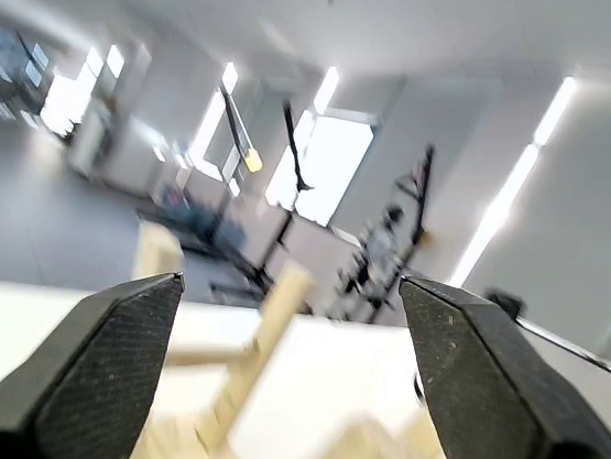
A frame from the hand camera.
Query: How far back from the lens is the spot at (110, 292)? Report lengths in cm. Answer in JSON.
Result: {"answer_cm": 7.2}
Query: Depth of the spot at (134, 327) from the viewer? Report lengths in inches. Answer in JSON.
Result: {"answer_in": 2.8}
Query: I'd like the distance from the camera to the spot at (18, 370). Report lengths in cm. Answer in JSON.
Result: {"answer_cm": 5.6}
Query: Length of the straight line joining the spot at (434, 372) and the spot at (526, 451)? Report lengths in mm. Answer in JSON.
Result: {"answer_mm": 28}
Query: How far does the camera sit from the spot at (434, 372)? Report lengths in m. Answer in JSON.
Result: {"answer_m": 0.080}
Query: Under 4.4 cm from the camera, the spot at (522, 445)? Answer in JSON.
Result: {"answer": false}
